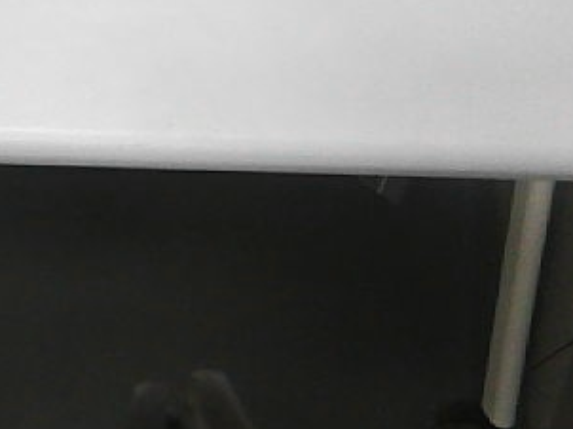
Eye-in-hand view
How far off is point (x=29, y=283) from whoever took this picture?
approximately 1.138 metres
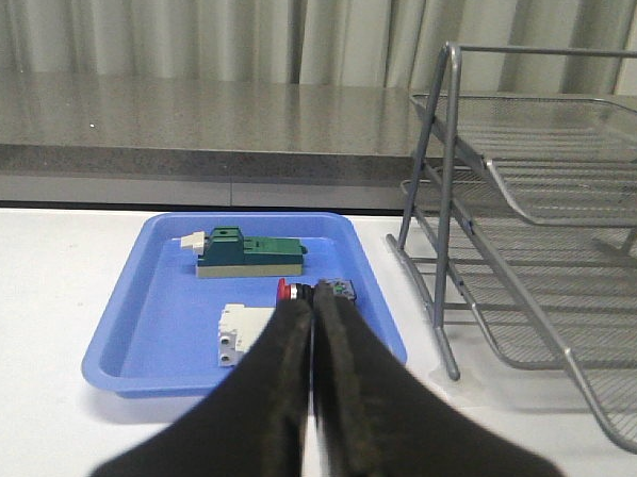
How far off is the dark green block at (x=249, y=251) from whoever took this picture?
approximately 0.584 metres
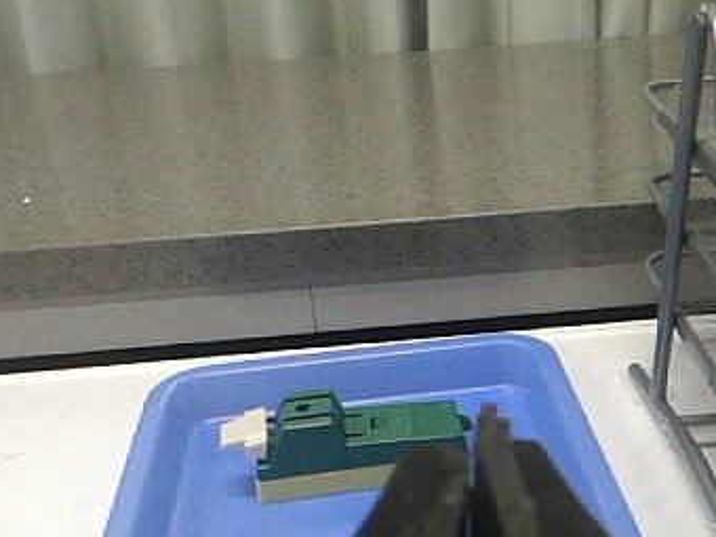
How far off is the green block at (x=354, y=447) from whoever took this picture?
approximately 0.581 metres
